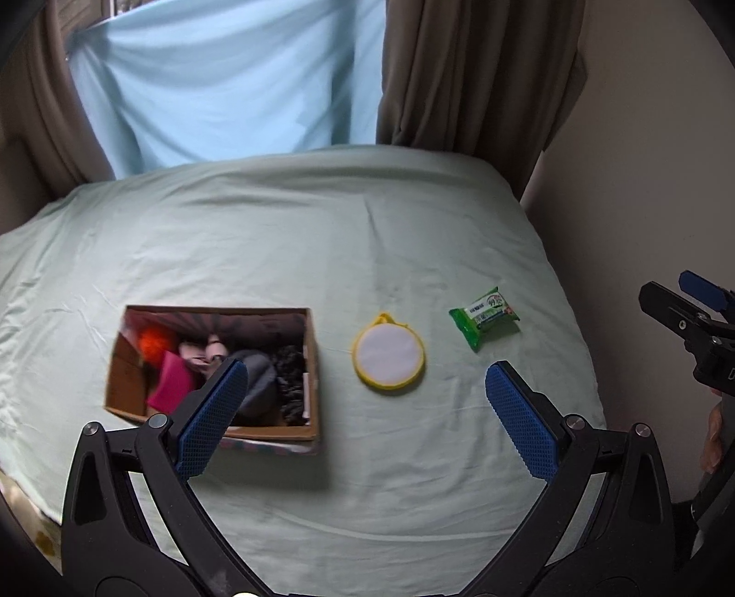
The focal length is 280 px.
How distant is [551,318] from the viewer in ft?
1.516

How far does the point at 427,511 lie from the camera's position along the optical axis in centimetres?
27.5

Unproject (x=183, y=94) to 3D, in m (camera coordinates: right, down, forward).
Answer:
(-0.603, -0.630, 0.618)

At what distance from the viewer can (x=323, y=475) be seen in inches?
11.90

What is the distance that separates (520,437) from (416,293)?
1.335 feet

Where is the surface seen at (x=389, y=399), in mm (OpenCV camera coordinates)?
(32, 158, 371)

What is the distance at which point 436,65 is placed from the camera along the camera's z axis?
54.5cm

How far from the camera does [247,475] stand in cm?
29.0

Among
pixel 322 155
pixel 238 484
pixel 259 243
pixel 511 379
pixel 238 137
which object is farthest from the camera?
pixel 238 137

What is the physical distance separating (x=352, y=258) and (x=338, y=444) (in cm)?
31.8

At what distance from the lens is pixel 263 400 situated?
344 millimetres

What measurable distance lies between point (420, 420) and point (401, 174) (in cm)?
53.8

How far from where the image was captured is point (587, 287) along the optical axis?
0.599m

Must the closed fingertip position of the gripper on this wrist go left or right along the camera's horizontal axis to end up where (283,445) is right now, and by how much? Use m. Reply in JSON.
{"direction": "left", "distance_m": 0.094}

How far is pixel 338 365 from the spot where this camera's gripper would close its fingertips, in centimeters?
28.2

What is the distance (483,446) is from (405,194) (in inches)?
21.04

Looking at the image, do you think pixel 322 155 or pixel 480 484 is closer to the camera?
pixel 480 484

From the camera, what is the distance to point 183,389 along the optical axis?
1.113 feet

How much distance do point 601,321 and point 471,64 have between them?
79.3 cm

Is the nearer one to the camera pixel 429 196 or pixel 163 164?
pixel 429 196

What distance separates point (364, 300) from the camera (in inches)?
18.36

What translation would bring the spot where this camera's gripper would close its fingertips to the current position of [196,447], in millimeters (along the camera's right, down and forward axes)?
(-52, 15, -65)

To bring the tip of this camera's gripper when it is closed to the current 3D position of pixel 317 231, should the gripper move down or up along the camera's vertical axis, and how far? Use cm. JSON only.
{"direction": "up", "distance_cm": 14.3}

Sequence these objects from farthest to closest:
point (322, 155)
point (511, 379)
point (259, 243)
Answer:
point (322, 155) > point (259, 243) > point (511, 379)

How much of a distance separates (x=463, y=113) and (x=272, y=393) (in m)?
0.890

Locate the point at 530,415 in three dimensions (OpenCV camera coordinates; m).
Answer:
(0.052, 0.041, 0.072)

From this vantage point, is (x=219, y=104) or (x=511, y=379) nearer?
(x=511, y=379)
